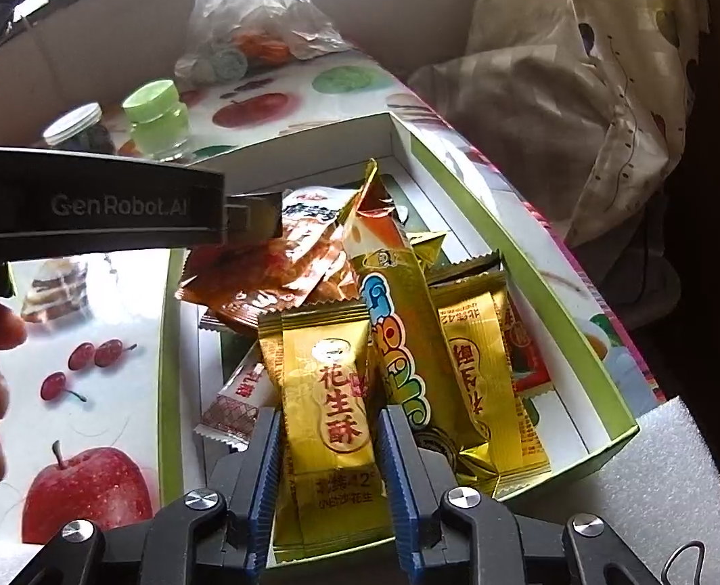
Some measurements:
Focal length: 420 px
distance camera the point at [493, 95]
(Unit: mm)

Approximately 526 mm.

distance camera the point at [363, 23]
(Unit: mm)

Approximately 571 mm.

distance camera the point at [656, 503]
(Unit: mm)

Approximately 112 mm.

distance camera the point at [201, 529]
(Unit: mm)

Approximately 66 mm.

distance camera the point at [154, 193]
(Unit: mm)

Approximately 74 mm.

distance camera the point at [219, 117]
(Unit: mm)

Approximately 390 mm.

